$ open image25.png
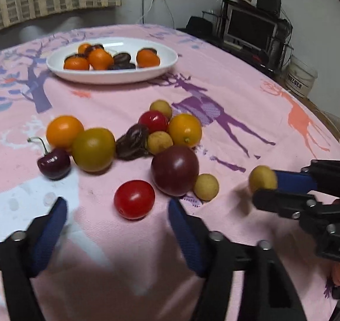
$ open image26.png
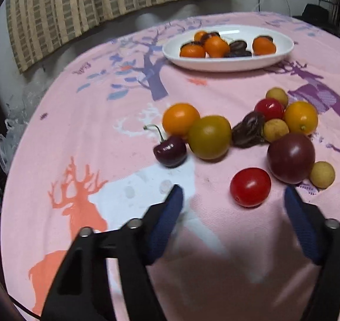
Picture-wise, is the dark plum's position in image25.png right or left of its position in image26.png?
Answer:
left
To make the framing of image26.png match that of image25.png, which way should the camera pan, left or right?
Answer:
right
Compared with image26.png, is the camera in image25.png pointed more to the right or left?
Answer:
right
